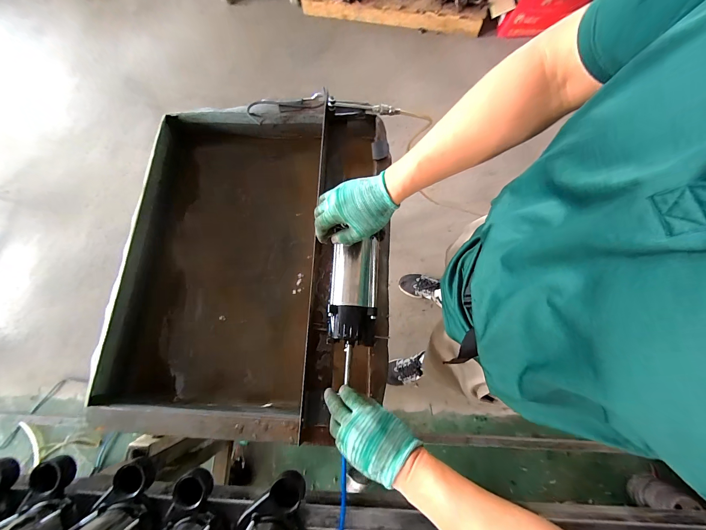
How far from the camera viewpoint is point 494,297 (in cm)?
36.0

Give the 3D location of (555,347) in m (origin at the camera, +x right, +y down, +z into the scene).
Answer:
(0.192, 0.077, 0.282)

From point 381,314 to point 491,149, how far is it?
34.7 centimetres

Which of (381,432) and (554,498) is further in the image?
(554,498)

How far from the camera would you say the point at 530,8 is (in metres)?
1.55

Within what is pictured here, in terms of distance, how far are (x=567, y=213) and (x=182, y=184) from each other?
0.87 m

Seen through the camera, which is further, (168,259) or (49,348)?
(49,348)

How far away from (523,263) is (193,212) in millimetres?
819

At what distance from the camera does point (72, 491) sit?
53.7 centimetres

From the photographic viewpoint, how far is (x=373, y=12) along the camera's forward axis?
1715 millimetres

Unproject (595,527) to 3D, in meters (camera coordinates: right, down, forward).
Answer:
(0.401, 0.434, 0.495)

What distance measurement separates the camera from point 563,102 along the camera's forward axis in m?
0.34

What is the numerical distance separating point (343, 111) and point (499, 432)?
1.28 meters

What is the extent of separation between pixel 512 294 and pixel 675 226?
0.18 meters

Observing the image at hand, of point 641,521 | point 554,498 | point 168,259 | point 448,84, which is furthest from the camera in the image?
point 448,84

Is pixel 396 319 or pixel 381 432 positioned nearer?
pixel 381 432

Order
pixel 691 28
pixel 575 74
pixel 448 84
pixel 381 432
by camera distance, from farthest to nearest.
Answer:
pixel 448 84, pixel 381 432, pixel 575 74, pixel 691 28

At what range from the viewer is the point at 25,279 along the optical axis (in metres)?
1.45

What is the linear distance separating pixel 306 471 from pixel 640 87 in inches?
58.09

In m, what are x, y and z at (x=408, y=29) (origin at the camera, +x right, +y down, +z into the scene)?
(0.323, -1.374, 1.741)

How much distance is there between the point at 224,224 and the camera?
34.29 inches

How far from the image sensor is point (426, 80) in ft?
5.93

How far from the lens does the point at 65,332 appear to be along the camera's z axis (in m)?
1.42
